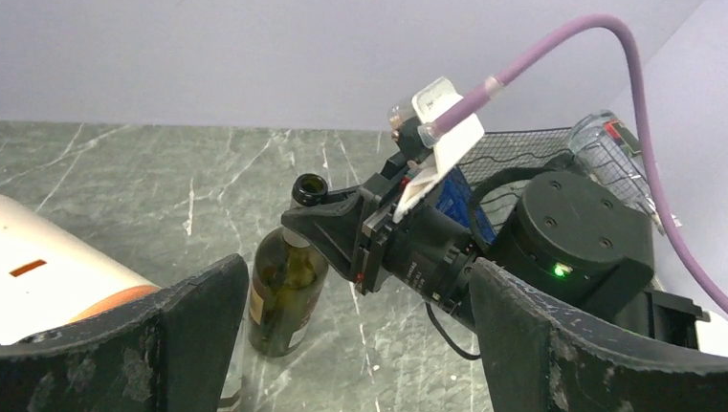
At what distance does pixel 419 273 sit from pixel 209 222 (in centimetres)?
44.5

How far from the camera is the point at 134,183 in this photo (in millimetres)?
631

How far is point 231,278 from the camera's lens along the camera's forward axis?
0.426 ft

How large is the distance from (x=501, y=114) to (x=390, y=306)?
0.501 metres

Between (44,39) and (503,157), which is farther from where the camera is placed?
(503,157)

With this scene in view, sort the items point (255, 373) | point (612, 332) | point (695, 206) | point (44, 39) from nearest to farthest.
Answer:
1. point (612, 332)
2. point (255, 373)
3. point (44, 39)
4. point (695, 206)

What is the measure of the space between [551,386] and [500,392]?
1.34 inches

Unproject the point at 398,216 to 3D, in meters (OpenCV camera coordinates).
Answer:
(0.021, 0.006, 0.252)

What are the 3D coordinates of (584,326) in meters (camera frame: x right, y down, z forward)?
(0.046, 0.025, 0.084)

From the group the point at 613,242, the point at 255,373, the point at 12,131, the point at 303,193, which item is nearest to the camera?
the point at 613,242

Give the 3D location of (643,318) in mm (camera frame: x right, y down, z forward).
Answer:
(167, 68, 240)

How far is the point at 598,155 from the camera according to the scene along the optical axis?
685 mm

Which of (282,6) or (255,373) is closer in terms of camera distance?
(255,373)

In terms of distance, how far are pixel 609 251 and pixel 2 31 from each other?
0.731 meters

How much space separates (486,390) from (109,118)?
0.722 m

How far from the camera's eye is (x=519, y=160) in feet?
2.865

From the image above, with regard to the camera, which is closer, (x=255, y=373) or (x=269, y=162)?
(x=255, y=373)

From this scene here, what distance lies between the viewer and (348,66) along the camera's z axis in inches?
27.54

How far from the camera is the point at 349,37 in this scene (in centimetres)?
65.8

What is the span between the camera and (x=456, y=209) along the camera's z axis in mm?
656

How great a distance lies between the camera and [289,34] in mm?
634

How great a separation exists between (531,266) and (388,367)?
16.08 inches

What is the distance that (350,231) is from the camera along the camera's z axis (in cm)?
29.6
